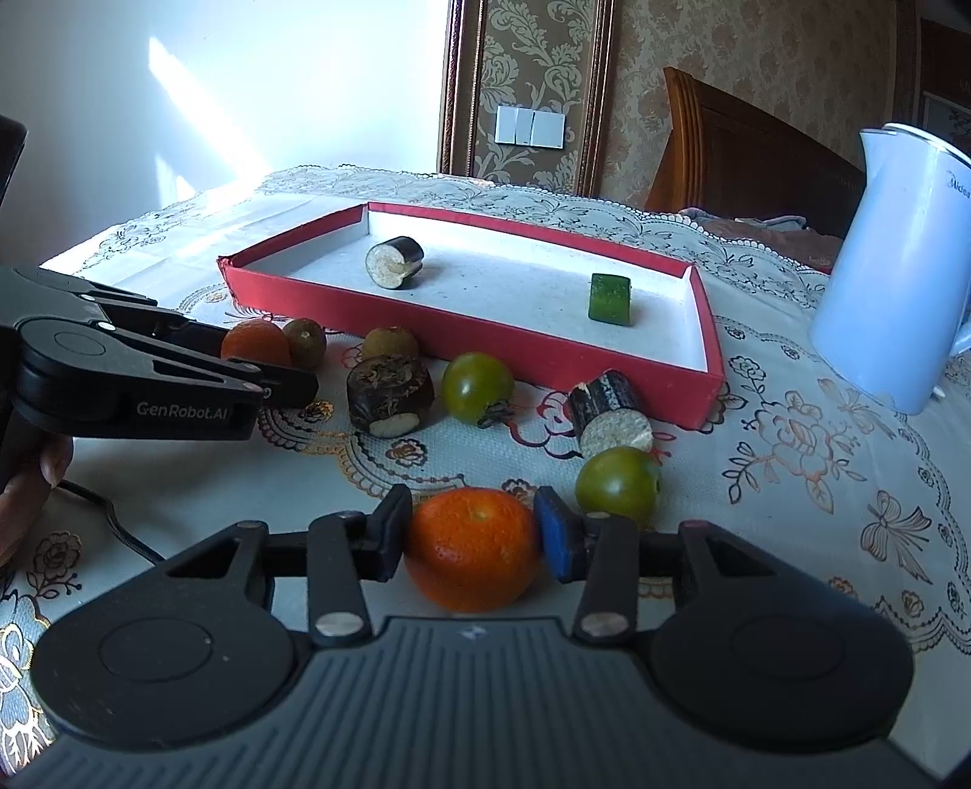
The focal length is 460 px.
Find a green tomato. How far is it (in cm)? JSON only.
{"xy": [477, 382], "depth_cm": 20.1}
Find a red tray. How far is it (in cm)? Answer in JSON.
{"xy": [504, 289], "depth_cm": 33.6}
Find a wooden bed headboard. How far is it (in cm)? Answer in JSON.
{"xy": [733, 160], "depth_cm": 107.3}
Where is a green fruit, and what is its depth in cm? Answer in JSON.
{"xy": [618, 480], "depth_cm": 15.8}
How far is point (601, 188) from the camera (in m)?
1.13
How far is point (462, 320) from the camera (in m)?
0.23
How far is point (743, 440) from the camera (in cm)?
21.4
